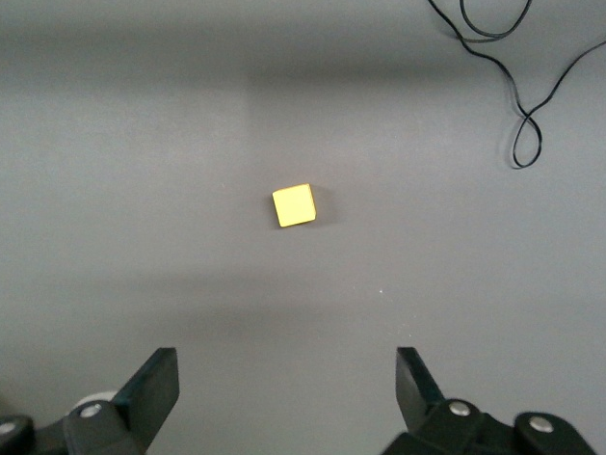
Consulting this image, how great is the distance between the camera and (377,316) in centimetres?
59.3

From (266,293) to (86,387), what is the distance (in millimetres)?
364

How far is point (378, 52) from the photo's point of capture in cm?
53.3

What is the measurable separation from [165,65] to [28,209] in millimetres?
323

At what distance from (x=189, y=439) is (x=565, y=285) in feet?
2.198

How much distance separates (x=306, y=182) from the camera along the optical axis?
0.566m

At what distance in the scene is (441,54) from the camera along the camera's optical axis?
529 millimetres

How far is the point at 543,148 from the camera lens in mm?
540

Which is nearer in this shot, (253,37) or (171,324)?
(253,37)

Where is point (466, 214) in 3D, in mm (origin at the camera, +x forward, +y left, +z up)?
(561, -247, 20)

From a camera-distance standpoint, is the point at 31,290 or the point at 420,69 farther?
the point at 31,290

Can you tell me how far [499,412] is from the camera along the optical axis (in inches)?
23.91

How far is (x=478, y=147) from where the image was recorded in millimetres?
545

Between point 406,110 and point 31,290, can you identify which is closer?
point 406,110

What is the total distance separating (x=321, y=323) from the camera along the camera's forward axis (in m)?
0.600

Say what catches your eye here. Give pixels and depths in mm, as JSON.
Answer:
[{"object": "block", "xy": [294, 204], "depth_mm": 518}]

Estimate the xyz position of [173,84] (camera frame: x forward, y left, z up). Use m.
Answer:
(0.555, 0.193, 0.214)

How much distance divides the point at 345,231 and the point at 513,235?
254 mm
